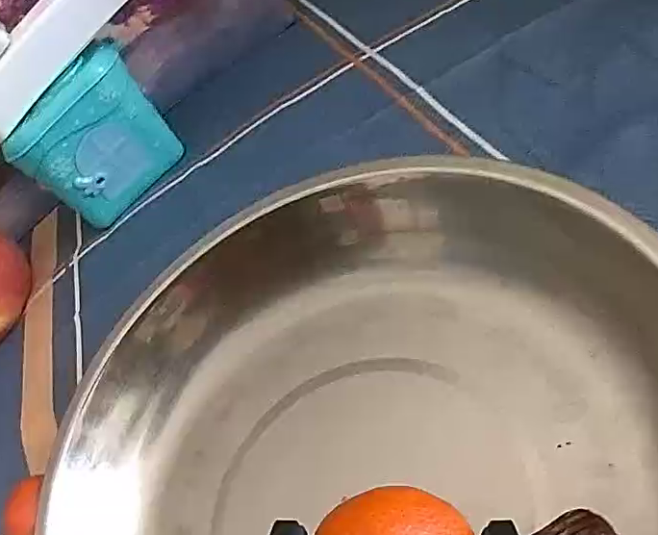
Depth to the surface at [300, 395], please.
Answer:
19.9 cm
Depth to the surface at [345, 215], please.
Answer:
20.6 cm
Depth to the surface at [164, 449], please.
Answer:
20.7 cm
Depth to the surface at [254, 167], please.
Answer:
28.6 cm
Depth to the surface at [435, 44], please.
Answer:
28.7 cm
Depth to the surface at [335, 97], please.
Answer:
29.4 cm
